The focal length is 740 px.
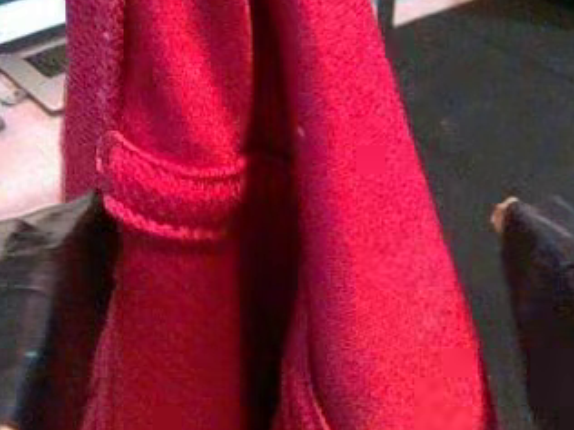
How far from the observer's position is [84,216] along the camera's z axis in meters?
0.094

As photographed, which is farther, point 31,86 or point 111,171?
point 31,86

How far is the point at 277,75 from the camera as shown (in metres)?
0.100

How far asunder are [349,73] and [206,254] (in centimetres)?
3.3

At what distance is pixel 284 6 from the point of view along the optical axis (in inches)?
3.70

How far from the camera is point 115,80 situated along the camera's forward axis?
0.099 metres

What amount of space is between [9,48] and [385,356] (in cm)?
103.2

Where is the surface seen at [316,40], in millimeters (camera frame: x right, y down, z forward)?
(4, -23, 94)

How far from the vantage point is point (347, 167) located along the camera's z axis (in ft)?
0.326

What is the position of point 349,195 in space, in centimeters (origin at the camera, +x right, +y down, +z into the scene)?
(0.8, -0.3, 10.0)

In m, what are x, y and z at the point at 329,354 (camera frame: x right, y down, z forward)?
(0.005, 0.017, 0.095)

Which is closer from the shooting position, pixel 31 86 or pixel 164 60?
pixel 164 60

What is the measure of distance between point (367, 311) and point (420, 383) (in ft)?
0.035

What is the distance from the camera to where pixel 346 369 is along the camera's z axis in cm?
9.5

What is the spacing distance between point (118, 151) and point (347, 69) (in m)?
0.034

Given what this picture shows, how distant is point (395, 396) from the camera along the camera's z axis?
0.308 feet

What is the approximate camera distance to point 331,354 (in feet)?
0.313

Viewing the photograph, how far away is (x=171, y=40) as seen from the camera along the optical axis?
0.096 m

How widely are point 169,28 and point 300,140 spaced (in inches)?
0.92

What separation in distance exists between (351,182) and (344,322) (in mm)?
18
